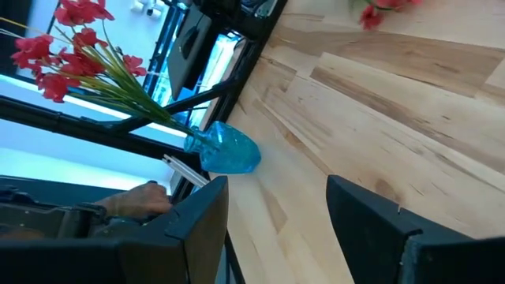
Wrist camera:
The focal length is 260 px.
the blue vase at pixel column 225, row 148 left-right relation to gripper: left
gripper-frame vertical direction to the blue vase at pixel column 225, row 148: down
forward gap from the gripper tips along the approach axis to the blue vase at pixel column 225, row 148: 29 centimetres
